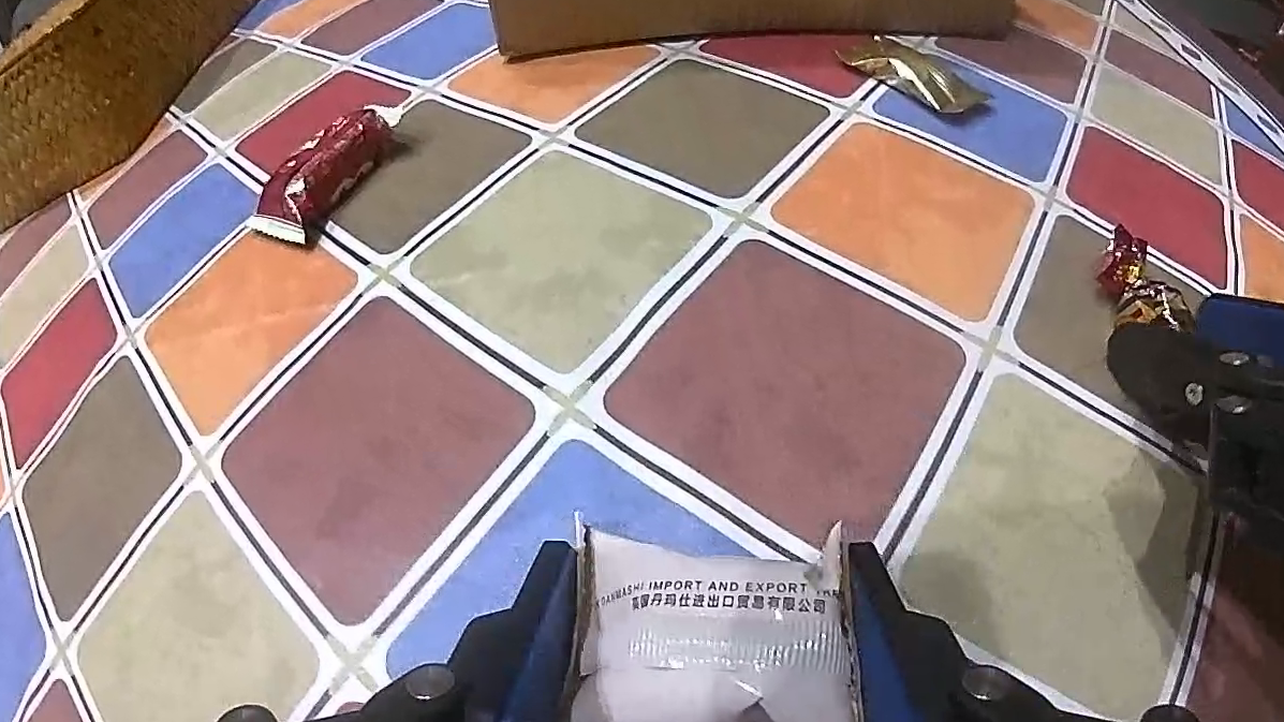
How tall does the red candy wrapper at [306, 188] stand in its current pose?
approx. 0.7 in

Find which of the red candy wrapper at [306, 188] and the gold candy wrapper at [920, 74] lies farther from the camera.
the gold candy wrapper

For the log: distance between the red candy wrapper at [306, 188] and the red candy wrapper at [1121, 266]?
approx. 9.8 in

